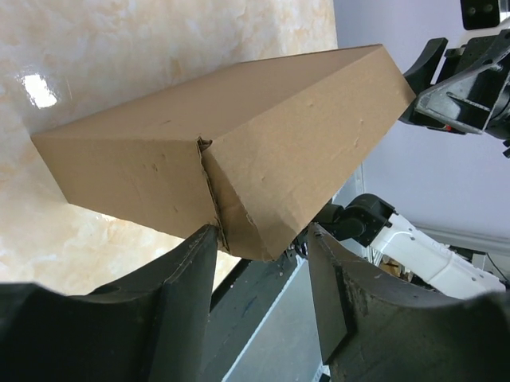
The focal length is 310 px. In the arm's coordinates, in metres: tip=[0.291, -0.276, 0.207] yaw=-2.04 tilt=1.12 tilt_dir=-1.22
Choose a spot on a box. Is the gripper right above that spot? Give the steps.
Box: pixel (241, 149)
Spot straight below the gripper: (261, 231)
Offset right in the image: about -0.007 m
Offset up in the image: about 0.039 m
Image right, in the arm's axes = (cos(yaw), sin(yaw)) = (cos(-2.04), sin(-2.04)) = (-0.452, -0.892)
Image up, in the arm's axes = (-sin(yaw), cos(yaw)) = (0.892, -0.452)
Move = offset right * image right + offset up * image up = -0.007 * (-0.452, -0.892) + 0.039 * (0.892, -0.452) = (0.038, -0.011) m
New position = tip + move = (0.291, -0.276) + (0.038, -0.011) = (0.329, -0.287) m
Length of the move = sqrt(0.038^2 + (-0.011)^2) = 0.040 m
Lined up (within 0.02 m)? 0.040 >= 0.02, so no
